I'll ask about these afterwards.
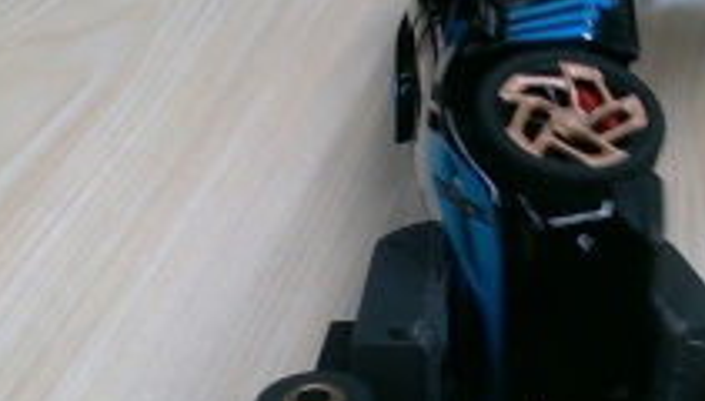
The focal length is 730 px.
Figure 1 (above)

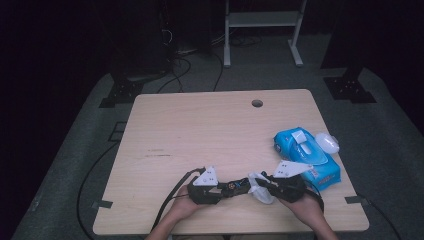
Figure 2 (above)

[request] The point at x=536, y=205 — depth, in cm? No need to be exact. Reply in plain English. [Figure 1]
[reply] From where the picture was taken, the point at x=536, y=205 is about 7 cm away.
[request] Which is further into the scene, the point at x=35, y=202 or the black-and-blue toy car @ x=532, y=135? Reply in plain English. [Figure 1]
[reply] When the point at x=35, y=202 and the black-and-blue toy car @ x=532, y=135 are compared by camera distance, the farther is the point at x=35, y=202.
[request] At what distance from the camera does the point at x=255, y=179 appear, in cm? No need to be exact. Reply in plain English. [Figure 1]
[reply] The point at x=255, y=179 is at a depth of 17 cm.
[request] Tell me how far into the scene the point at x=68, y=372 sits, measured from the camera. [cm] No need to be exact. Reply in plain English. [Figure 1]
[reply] The range from the camera to the point at x=68, y=372 is 14 cm.
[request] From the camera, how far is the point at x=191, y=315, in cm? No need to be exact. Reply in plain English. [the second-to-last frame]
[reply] From the lens, the point at x=191, y=315 is about 14 cm away.
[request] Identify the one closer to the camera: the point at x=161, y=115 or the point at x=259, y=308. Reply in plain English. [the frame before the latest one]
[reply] Between the point at x=161, y=115 and the point at x=259, y=308, the one that comes first in depth is the point at x=259, y=308.
